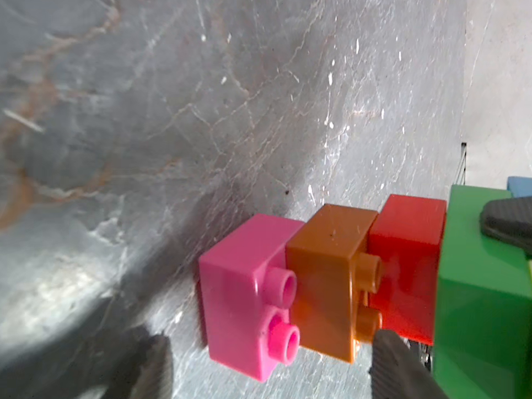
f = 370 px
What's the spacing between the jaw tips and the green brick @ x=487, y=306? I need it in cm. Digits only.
5.2
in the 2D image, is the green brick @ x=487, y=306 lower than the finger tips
no
